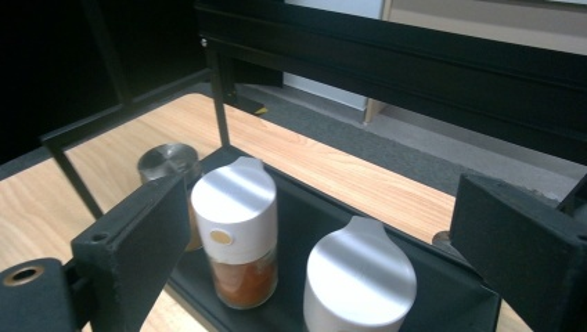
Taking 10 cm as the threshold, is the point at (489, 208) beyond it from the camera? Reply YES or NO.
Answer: NO
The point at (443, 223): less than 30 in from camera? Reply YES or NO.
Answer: YES
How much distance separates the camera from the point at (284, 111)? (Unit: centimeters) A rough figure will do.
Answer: The point at (284, 111) sits about 182 cm away.
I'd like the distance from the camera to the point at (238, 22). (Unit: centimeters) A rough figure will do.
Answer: It's 32 cm away.
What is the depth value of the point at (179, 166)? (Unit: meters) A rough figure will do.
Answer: The camera is 0.27 m from the point at (179, 166).
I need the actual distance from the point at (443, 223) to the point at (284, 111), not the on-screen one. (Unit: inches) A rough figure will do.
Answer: Just about 59 in.
